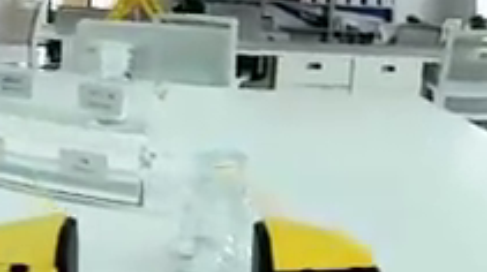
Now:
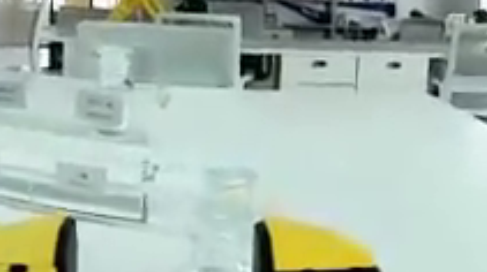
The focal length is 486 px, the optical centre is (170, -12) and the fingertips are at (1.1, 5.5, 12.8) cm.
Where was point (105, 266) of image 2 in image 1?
[104, 244]
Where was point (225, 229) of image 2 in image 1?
[216, 201]
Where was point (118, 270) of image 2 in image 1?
[117, 249]
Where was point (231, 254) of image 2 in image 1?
[222, 226]
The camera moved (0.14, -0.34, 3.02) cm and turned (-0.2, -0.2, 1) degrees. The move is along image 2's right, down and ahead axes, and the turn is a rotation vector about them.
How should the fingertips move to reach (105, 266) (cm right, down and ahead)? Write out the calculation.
Same point in image 1: (104, 244)
Lens distortion: too large to triangulate
Depth by eye ~ 32.7 cm
Right of the camera ~ -5.0 cm
Down from the camera ~ 21.4 cm
From the fingertips = (right, down, depth) - fingertips = (-5.0, 21.4, 32.7) - (1.1, 5.5, 12.8) = (-6.1, 15.9, 19.9) cm
Is that point where the fingertips would close? no
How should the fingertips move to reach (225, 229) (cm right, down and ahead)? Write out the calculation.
Same point in image 1: (216, 201)
Lens distortion: too large to triangulate
Depth by eye ~ 24.3 cm
Right of the camera ~ 3.1 cm
Down from the camera ~ 13.3 cm
From the fingertips = (right, down, depth) - fingertips = (3.1, 13.3, 24.3) - (1.1, 5.5, 12.8) = (2.0, 7.8, 11.5) cm
Is that point where the fingertips would close? no
